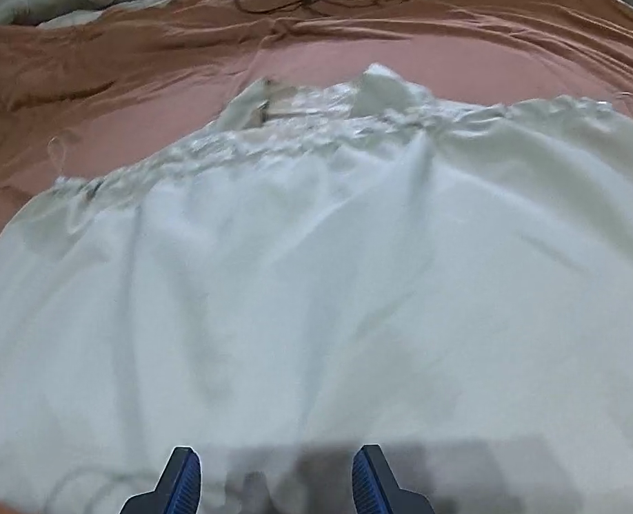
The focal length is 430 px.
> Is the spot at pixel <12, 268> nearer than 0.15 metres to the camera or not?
nope
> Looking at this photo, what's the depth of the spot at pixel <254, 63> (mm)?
564
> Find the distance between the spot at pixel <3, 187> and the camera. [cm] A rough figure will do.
55
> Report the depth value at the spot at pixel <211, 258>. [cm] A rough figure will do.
27
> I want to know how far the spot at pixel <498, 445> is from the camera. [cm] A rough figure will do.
15
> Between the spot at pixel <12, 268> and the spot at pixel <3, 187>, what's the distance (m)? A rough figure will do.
0.32
